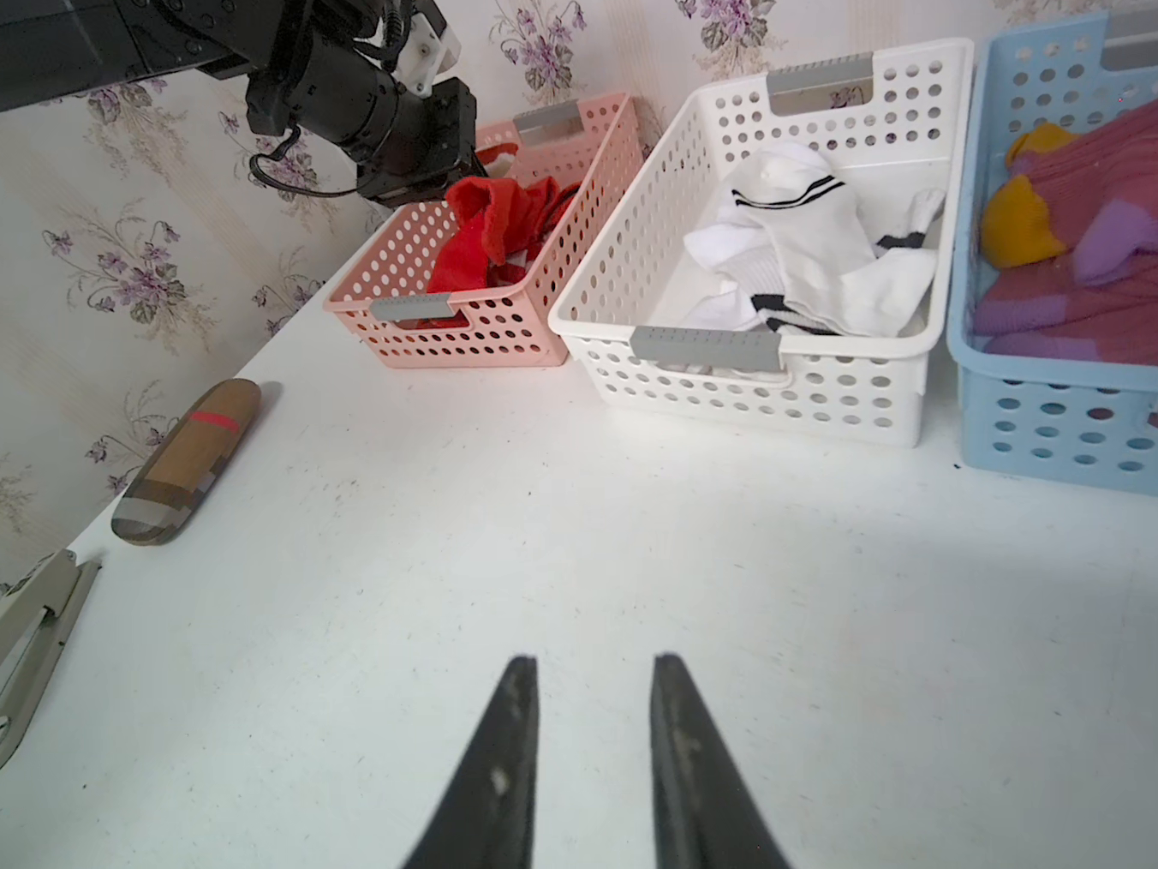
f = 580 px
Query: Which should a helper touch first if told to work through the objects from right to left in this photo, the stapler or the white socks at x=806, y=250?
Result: The white socks.
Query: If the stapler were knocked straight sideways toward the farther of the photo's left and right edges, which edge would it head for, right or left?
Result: Right.
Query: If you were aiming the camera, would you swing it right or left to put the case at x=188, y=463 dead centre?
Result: Left.
